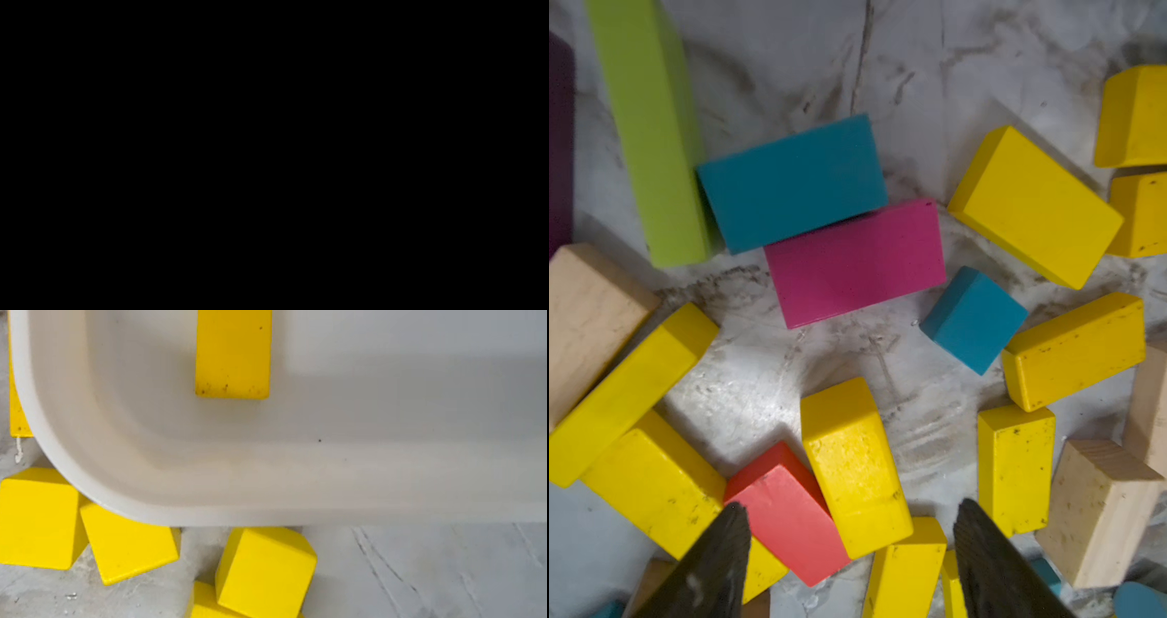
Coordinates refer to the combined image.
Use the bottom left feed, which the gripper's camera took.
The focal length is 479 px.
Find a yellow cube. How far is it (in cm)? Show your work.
Pixel: (267, 577)
Endpoints: (223, 556), (308, 589)
Apparent size = √((308 − 223)² + (589 − 556)²) = 91 px
Physical size ≈ 3.3 cm
Depth = focal length × physical size ÷ apparent size = 479 × 3.3 ÷ 91 = 17.4 cm
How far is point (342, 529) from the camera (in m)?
0.208
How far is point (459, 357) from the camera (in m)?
0.204
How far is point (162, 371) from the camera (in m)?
0.201
